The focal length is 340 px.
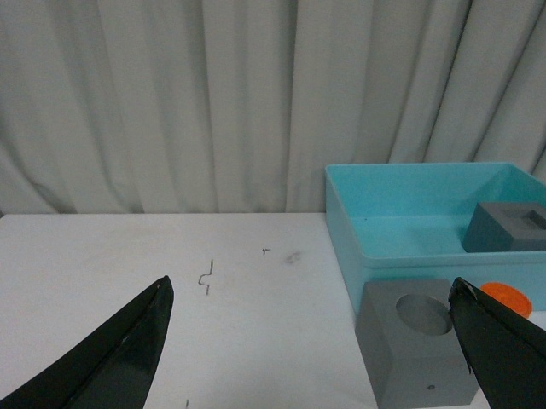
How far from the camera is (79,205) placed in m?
0.609

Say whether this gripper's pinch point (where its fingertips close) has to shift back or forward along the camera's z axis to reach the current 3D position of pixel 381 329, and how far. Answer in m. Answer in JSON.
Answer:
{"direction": "forward", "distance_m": 0.202}

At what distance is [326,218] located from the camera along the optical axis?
57.6 cm

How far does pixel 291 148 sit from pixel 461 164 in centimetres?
28.2

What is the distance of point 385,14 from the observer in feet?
1.468

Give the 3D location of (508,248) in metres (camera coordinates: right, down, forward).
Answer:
(0.294, 0.048, 0.420)

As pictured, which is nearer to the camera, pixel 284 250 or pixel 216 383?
pixel 216 383

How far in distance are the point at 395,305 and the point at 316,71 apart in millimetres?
318

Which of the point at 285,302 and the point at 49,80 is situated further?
the point at 49,80

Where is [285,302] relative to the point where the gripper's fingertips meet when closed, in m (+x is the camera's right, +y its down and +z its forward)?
(0.007, 0.099, 0.337)

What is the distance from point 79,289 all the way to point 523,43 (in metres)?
0.696

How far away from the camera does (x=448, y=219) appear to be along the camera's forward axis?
0.595 m

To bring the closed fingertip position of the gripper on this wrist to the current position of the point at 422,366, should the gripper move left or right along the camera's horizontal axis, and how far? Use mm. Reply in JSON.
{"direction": "right", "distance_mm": 117}

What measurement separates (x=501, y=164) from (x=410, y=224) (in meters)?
0.175

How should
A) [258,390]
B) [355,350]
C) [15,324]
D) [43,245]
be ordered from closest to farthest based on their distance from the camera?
[258,390], [355,350], [15,324], [43,245]

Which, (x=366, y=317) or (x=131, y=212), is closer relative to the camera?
(x=366, y=317)

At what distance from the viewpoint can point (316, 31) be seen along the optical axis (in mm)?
434

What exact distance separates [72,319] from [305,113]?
0.413 metres

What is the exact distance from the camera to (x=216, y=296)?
1.473 feet

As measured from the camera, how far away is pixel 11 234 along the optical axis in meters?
0.568

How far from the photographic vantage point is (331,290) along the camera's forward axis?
457 mm

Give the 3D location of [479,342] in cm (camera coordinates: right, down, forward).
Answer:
(5.3, 3.4, 8.7)

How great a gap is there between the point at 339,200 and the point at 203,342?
0.244 metres

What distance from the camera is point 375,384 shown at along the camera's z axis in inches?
12.89

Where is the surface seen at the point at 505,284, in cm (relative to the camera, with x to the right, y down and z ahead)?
(26.5, 8.5, 38.5)

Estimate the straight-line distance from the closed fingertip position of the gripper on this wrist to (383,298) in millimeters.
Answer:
261

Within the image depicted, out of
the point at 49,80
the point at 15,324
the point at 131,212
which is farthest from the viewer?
the point at 131,212
